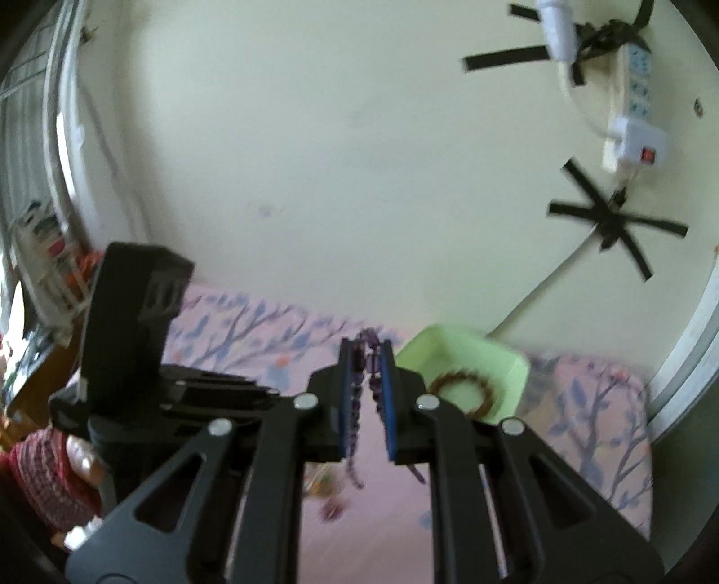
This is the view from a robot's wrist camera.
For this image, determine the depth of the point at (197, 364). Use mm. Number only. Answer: 435
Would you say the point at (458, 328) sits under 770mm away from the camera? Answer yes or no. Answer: Yes.
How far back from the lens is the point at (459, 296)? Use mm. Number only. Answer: 380
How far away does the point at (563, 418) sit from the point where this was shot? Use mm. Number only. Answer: 281
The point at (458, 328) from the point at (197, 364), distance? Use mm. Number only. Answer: 465
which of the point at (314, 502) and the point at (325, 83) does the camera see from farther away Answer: point at (325, 83)
